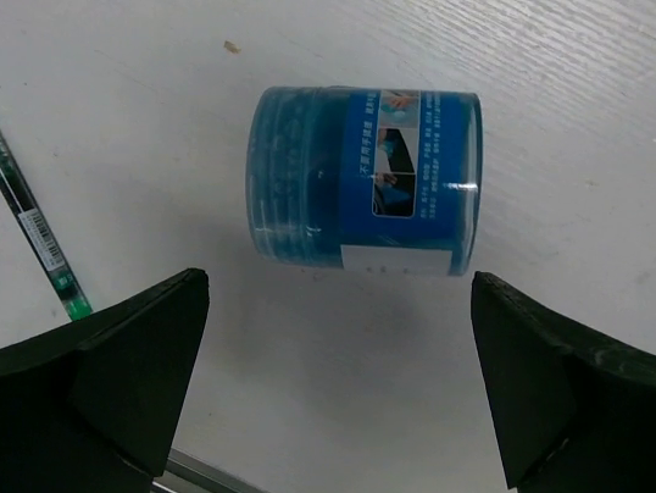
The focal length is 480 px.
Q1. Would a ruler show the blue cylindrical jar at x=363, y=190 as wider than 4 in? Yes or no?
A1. no

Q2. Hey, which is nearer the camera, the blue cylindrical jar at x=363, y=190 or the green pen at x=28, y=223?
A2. the blue cylindrical jar

